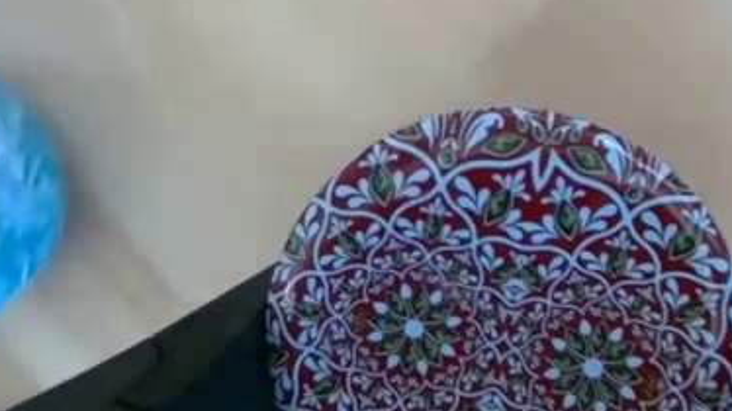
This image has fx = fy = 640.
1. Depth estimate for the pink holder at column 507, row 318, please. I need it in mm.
80 millimeters.
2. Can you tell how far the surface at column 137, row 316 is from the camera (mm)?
170 millimeters.
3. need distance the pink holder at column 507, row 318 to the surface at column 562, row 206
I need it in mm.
My estimate is 16 millimeters.
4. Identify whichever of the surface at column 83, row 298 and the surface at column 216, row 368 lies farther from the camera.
The surface at column 83, row 298, I'd say.
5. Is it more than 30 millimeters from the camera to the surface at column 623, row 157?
Yes
